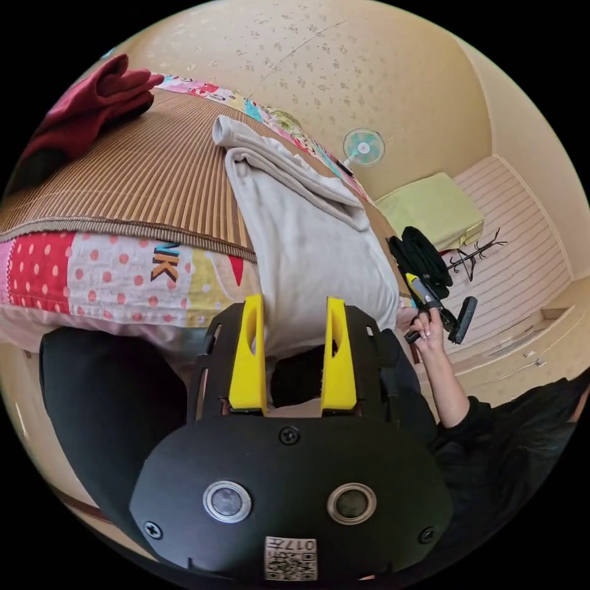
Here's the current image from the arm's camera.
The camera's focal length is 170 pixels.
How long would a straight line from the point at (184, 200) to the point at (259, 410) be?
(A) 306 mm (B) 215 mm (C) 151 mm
B
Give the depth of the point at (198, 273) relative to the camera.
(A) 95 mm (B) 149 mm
B
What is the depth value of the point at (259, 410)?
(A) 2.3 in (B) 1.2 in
A
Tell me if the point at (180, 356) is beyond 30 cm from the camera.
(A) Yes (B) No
B
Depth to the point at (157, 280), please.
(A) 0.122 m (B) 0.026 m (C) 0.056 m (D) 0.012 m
A
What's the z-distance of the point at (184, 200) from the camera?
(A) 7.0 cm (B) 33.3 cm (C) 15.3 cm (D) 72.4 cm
C
